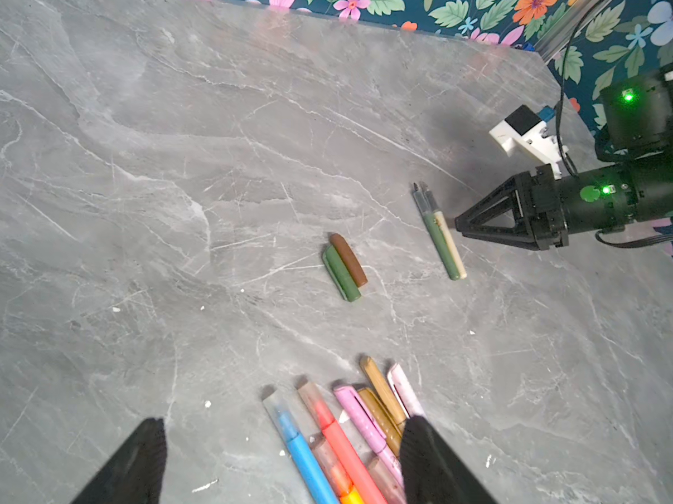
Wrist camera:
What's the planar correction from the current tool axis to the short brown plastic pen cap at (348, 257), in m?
0.068 meters to the right, then 0.113 meters down
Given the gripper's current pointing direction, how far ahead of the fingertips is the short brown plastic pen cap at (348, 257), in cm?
27.1 centimeters
